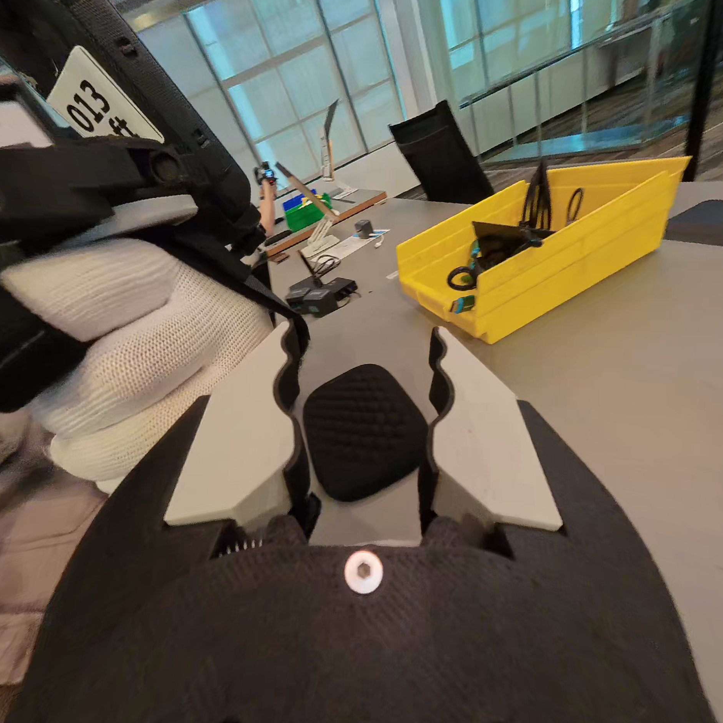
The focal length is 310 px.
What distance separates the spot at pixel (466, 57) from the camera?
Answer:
The spot at pixel (466, 57) sits about 4.3 m away.
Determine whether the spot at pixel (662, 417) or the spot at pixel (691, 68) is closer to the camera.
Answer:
The spot at pixel (662, 417) is in front.
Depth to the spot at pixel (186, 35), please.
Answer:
Roughly 3.6 m.
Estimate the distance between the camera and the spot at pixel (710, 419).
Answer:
Approximately 0.2 m.
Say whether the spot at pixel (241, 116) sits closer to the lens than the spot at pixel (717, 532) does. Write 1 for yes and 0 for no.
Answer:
0
